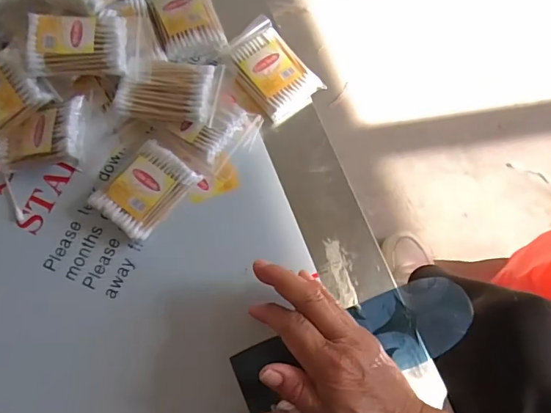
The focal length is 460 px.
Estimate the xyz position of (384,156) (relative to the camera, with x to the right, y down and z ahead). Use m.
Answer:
(0.215, -0.098, 0.903)

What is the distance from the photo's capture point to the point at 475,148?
2.962 ft

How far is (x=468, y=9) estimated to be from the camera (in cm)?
96.8

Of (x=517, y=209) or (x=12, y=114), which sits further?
(x=517, y=209)

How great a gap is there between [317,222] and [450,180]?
1.953 feet

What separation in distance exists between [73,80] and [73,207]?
4.21 inches

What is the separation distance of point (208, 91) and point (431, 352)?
0.28 m

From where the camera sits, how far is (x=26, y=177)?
396mm

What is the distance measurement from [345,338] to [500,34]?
898 mm

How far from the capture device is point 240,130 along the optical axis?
0.40 metres

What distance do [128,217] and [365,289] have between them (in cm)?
20.1

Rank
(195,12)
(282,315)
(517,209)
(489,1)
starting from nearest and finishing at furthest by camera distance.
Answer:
(282,315) → (195,12) → (517,209) → (489,1)

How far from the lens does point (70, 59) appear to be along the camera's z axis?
0.37 m

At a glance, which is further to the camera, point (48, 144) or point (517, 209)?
point (517, 209)

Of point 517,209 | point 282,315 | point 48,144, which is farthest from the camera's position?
point 517,209

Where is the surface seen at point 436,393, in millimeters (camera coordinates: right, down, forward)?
(124, 144, 345)

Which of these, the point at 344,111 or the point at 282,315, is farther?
the point at 344,111

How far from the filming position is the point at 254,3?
45.3 cm

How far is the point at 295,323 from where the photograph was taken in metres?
0.30

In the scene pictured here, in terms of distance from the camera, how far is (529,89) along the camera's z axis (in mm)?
931

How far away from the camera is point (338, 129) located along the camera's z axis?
901 millimetres

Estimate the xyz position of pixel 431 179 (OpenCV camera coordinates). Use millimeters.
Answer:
(307, -53, 898)

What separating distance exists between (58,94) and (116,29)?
0.236 ft
